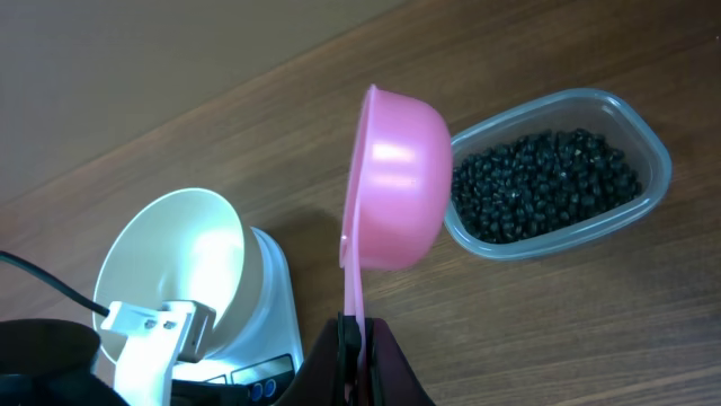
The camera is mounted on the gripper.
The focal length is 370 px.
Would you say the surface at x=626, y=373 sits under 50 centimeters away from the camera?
Yes.
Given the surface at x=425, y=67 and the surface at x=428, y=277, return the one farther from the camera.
I'd go with the surface at x=425, y=67.
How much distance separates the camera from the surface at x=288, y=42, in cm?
Depth: 52.6 centimeters.
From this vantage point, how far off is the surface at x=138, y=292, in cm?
About 37.2 centimeters from the camera.
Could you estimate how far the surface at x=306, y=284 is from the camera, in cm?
About 39.0 centimeters.
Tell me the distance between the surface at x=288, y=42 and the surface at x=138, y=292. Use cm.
I get 38.1 centimeters.
